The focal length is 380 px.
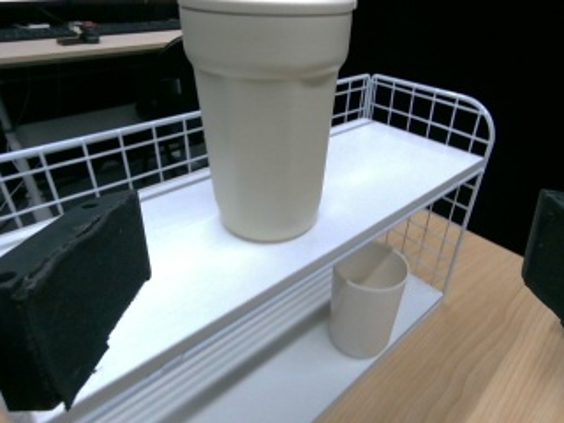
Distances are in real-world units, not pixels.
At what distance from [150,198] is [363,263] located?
8.54 inches

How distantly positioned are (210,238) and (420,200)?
0.166 m

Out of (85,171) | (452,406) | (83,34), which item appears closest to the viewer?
(452,406)

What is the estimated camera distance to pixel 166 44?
1659 mm

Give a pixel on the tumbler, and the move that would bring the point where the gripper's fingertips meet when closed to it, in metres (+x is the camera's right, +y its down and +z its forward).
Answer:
(267, 124), offset (-0.025, -0.048, 0.092)

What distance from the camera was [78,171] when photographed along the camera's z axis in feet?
6.725

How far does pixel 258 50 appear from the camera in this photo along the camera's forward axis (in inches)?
7.09

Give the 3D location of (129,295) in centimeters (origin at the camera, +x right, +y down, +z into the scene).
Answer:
(-3.4, 1.9, 8.8)

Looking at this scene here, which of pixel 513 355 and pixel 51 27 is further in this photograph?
pixel 51 27

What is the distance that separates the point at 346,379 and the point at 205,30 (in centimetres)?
32.9

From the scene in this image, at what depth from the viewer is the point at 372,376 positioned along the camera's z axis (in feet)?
1.282

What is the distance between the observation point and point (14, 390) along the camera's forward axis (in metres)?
0.065

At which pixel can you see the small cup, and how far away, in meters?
(365, 298), 0.334 meters

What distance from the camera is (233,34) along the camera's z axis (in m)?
0.179

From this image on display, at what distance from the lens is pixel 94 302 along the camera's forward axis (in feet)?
0.248

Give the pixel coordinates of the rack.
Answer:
[429,113]

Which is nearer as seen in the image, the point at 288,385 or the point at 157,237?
the point at 157,237

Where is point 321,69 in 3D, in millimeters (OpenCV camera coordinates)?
(20, -72, 193)

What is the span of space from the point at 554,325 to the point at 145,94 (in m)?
2.099

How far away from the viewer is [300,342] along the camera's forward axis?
0.409 meters
